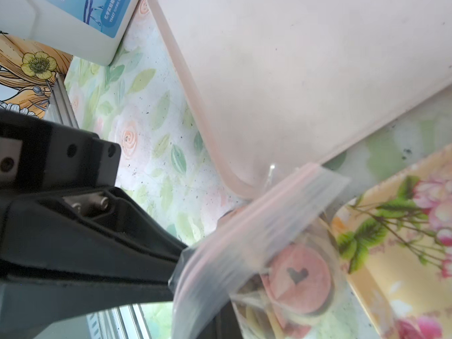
In the image from the wrist camera, what shift lines the gripper up on the tray at x=437, y=236, in centimeters? Answer in JSON. Use signs: + is right and down.
Answer: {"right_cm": 12, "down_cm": -1}
Work out how far the gripper fingertips are from the ziploc bag at x=206, y=292. Measure in centimeters. Answer in JSON.
Answer: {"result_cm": 2}
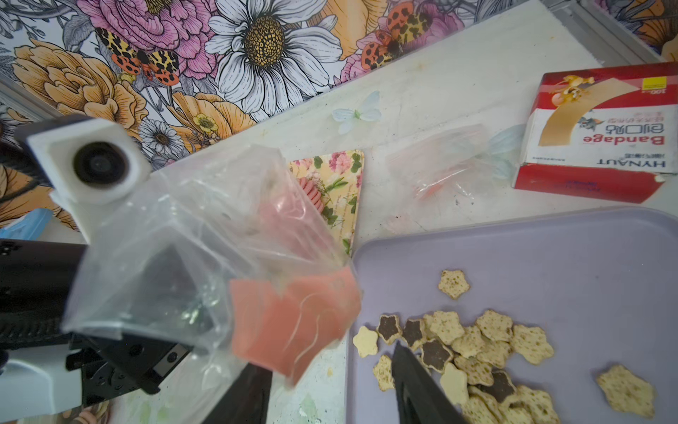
In the image from the wrist camera, what shift lines the gripper up on the red bandage box at x=601, y=131, in centimeters? Answer in JSON. Positive means right and down.
Answer: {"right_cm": 27, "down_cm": -6}
Work out how far the gripper fingertips are from the purple tray at x=580, y=274. Measure in centimeters. Answer in JSON.
Answer: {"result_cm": 27}
